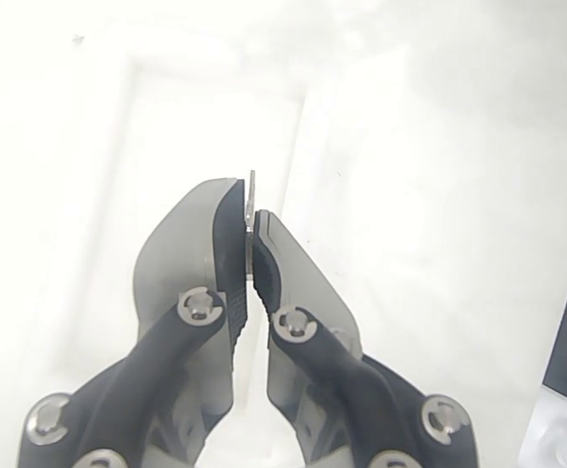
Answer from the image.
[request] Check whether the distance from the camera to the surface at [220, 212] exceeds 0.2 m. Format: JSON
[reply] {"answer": false}
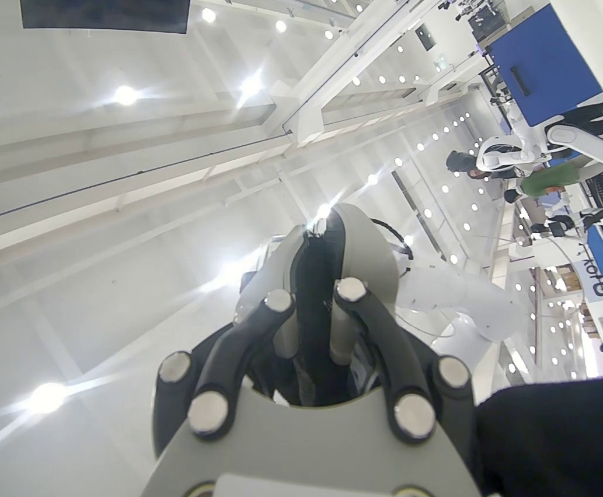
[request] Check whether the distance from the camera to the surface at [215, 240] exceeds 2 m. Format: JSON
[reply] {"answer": true}
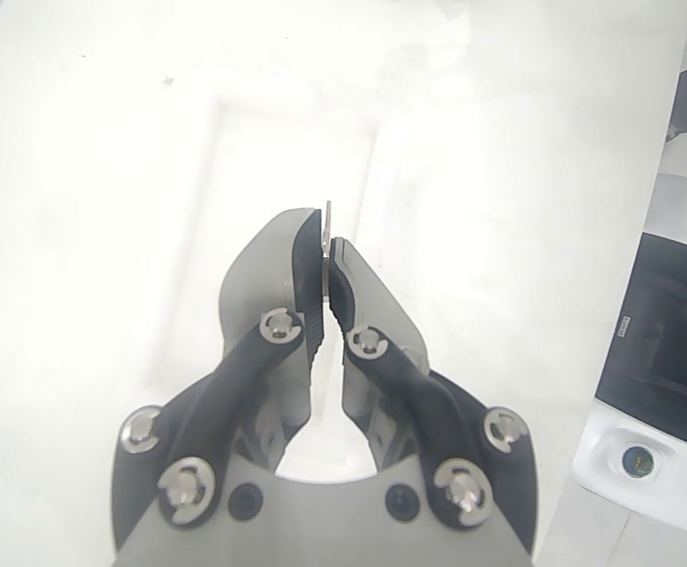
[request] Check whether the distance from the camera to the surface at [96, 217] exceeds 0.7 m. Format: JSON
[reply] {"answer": false}
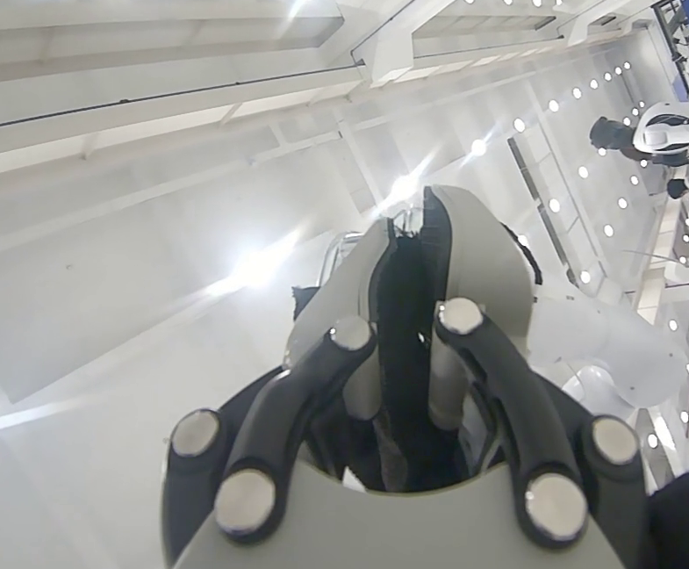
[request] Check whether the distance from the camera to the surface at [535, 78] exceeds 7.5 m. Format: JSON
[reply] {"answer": false}
